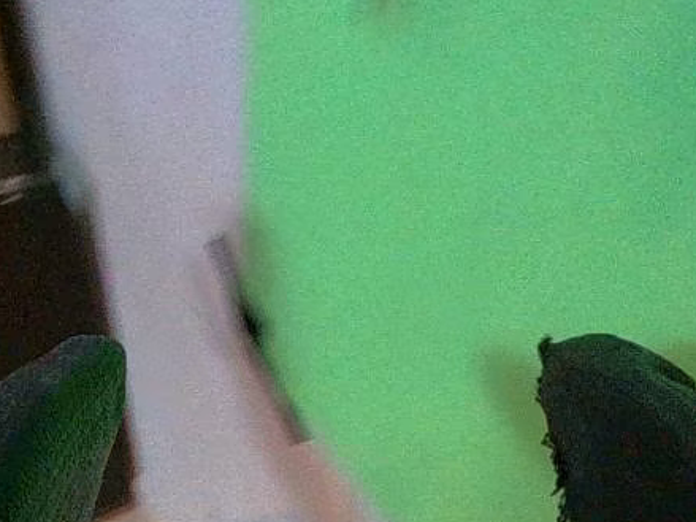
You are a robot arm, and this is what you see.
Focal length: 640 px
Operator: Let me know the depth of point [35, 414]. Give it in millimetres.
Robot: 67 mm
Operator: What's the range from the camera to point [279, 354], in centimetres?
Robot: 32.8 cm
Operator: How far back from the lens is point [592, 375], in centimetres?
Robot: 9.0 cm
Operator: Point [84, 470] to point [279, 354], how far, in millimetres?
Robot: 251 mm
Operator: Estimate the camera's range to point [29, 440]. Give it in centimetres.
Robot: 6.4 cm
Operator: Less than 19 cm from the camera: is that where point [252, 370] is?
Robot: no
